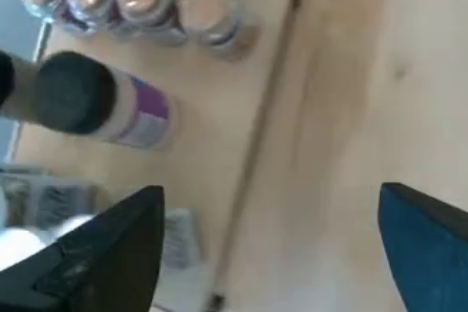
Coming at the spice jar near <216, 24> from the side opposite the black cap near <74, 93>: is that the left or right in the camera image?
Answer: Right.
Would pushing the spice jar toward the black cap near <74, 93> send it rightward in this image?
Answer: No.
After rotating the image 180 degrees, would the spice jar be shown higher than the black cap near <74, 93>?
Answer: No.
